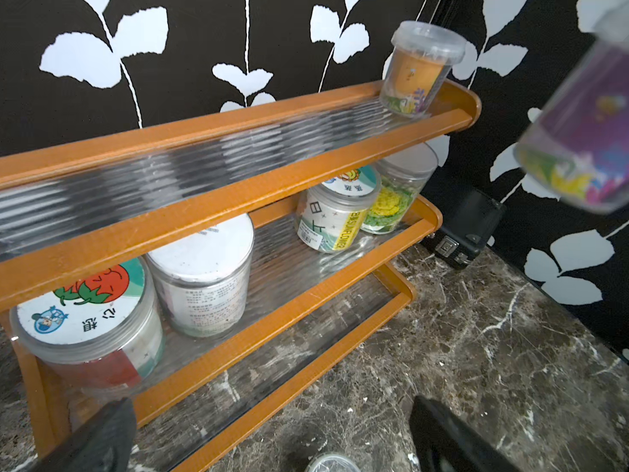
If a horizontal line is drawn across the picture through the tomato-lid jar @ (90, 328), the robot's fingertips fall below it.
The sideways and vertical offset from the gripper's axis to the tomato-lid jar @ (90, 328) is 0.113 metres to the left and 0.033 metres down.
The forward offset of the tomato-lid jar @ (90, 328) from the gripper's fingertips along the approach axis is 0.076 metres.
